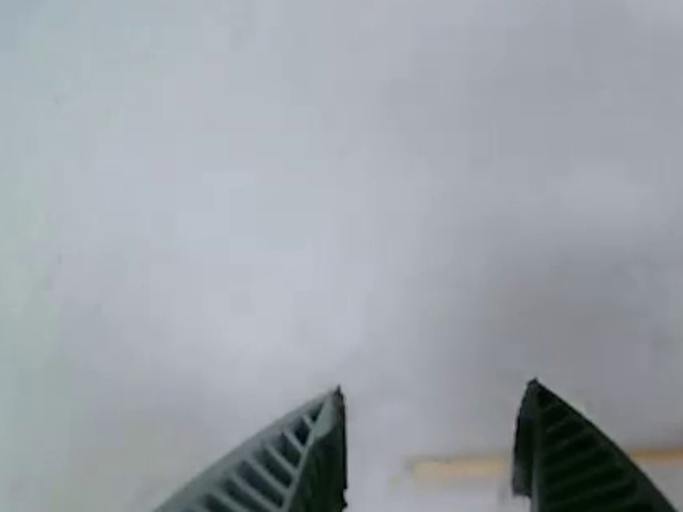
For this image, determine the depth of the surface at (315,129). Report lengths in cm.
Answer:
About 28.4 cm
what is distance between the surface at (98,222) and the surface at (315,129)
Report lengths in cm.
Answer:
About 8.6 cm
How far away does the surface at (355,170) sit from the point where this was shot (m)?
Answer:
About 0.269 m
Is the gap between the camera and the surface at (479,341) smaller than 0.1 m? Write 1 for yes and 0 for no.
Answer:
0
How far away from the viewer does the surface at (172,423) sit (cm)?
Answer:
About 22.2 cm
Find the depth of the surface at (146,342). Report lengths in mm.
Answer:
About 240 mm
